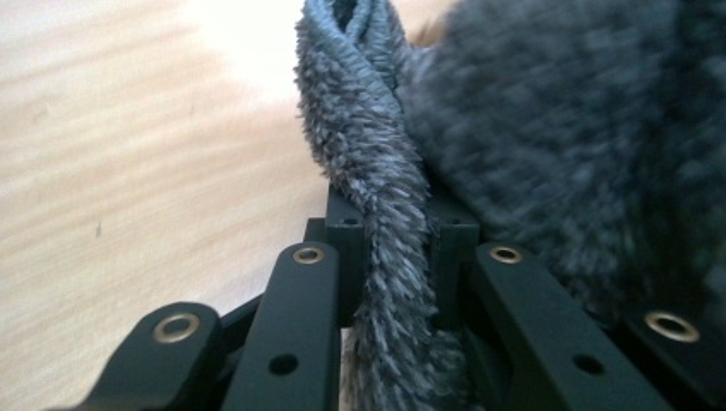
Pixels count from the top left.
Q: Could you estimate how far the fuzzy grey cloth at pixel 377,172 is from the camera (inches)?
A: ~3.6 in
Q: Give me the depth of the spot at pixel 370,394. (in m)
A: ~0.080 m
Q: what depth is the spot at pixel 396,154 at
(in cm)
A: ~9.4 cm
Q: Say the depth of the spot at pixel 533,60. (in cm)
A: ~7.9 cm
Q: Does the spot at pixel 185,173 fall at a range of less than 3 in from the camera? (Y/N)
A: N
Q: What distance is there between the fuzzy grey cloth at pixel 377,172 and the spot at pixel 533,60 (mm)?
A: ~42 mm
